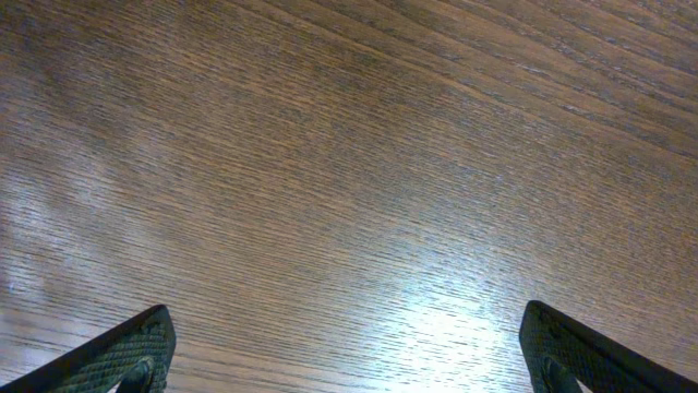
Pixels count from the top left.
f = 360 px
The camera depth at the spot at pixel (204, 16) is 11.5 cm.
The spot at pixel (16, 181) sits 13.1 cm from the camera.
The distance between the lens and the spot at pixel (283, 34) is 11.7 cm.
The distance from the camera to the spot at pixel (642, 216) is 14.5 cm.
The spot at pixel (152, 122) has a depth from the camera of 12.6 cm.
The spot at pixel (372, 231) has a depth from the camera of 14.3 cm.
The distance between the camera and the spot at pixel (247, 166) comes out to 13.2 cm.
